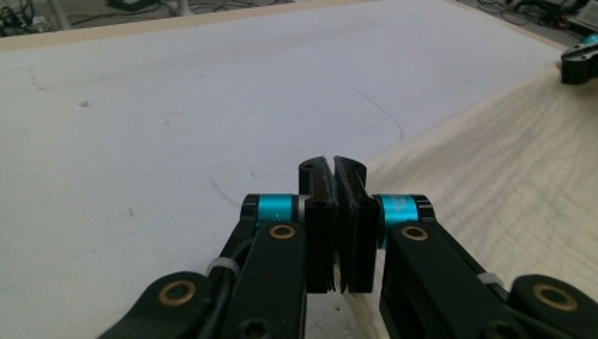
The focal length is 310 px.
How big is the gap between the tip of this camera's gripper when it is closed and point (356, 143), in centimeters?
10.5

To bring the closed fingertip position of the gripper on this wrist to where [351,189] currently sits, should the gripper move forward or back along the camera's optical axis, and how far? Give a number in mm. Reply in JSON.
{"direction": "back", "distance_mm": 30}

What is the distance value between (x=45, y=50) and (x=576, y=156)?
414 millimetres

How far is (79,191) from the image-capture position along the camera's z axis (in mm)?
158

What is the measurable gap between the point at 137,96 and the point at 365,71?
19.4cm

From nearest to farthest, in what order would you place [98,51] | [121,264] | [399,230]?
1. [399,230]
2. [121,264]
3. [98,51]

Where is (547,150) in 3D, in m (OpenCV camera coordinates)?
(0.182, -0.014, 0.222)

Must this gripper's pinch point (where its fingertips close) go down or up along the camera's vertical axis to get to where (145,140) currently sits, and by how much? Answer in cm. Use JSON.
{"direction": "up", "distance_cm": 2.5}

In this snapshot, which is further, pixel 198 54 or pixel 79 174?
pixel 198 54

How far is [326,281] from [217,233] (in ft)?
0.280

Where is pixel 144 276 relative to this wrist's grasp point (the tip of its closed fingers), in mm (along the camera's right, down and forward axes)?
(-77, 39, 19)

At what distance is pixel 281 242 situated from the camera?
0.220ft

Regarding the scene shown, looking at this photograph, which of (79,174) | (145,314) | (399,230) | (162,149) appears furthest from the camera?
(162,149)

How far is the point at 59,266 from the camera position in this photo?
0.429 feet

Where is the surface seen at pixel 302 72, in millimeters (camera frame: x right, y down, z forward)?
(3, -85, 269)

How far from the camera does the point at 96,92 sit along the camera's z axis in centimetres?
21.5

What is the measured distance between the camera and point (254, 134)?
0.672 ft

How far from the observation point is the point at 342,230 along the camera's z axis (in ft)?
0.277

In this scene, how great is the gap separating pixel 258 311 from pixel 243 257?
0.078 ft

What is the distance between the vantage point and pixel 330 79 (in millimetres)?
266

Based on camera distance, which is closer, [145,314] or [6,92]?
[145,314]

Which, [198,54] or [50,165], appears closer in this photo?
[50,165]

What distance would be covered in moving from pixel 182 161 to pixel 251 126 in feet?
0.174

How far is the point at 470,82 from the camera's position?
0.297m

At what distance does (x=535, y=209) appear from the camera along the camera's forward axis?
0.186m

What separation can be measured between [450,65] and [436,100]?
8.3 centimetres

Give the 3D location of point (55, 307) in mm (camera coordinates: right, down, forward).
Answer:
(-96, 54, 120)
